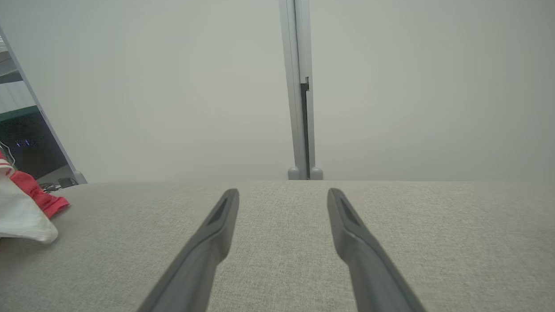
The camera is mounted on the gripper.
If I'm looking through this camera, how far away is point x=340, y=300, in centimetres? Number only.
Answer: 15.7
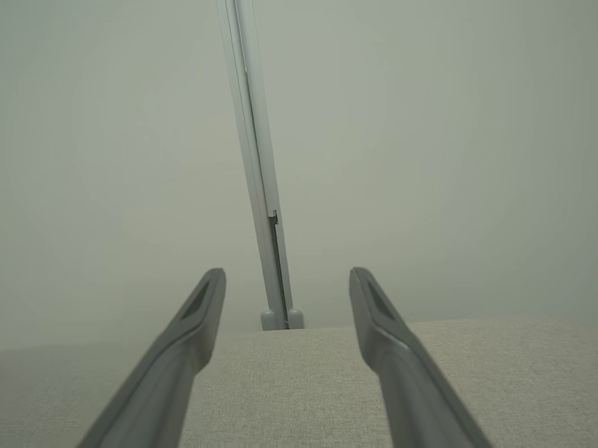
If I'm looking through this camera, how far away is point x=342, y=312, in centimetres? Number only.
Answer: 76.6
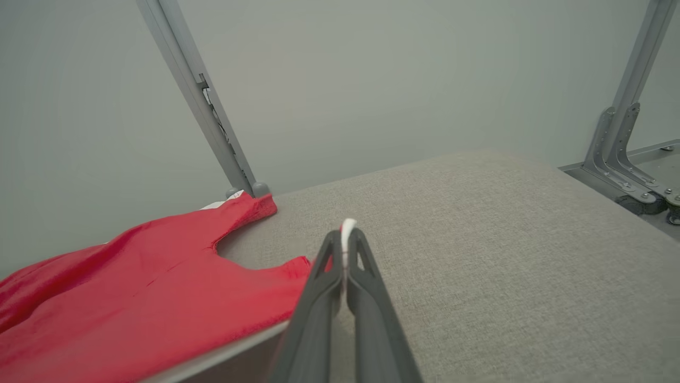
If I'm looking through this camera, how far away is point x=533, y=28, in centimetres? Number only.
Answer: 53.5
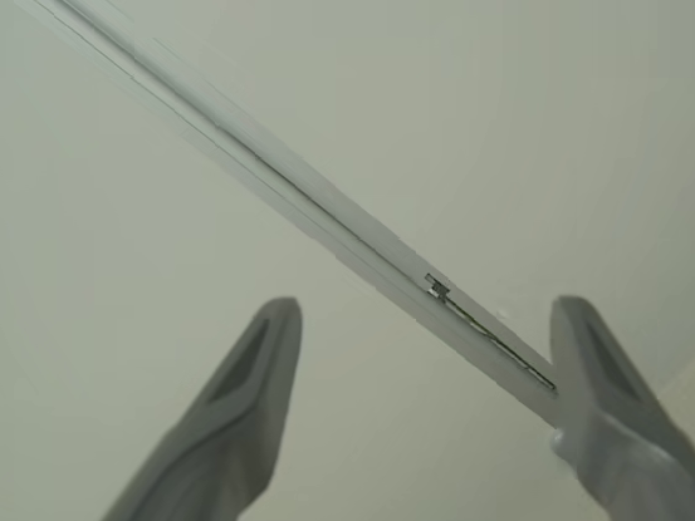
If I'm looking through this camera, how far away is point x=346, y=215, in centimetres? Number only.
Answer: 73.4
